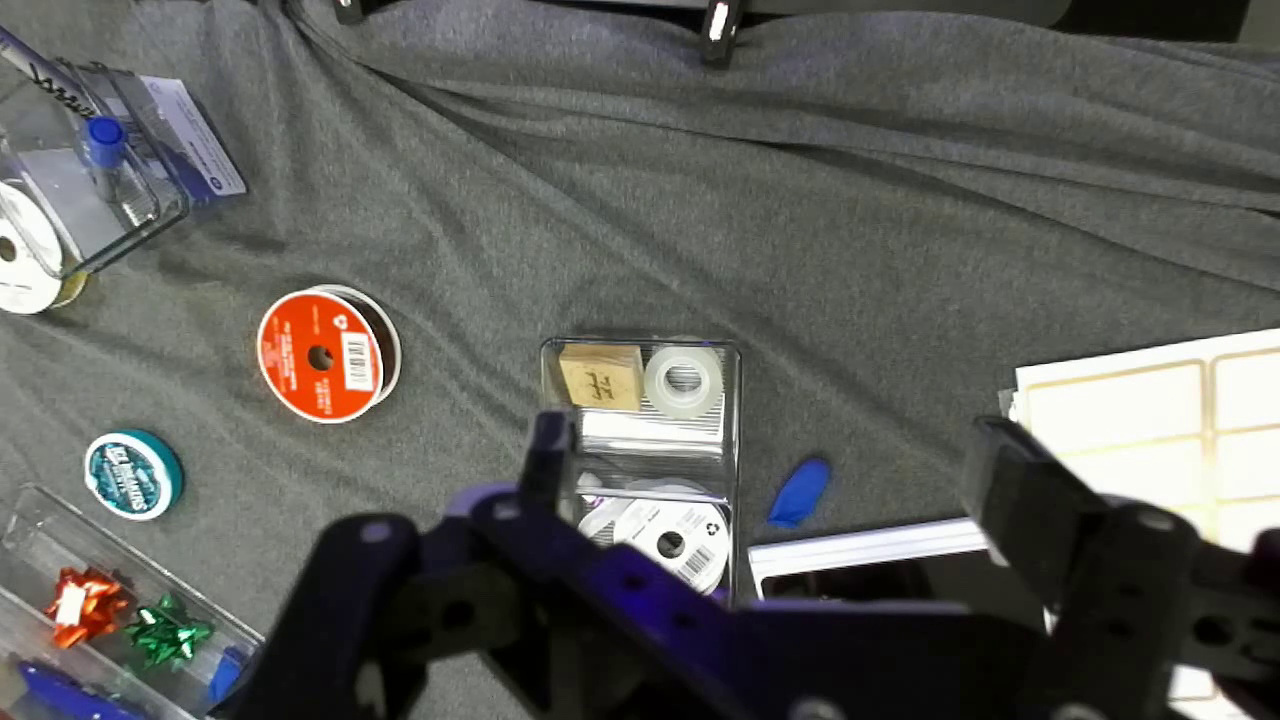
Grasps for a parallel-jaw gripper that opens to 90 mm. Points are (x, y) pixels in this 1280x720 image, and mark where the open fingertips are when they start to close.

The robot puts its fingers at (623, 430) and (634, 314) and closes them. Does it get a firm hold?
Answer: Yes

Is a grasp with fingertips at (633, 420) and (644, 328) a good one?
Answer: Yes

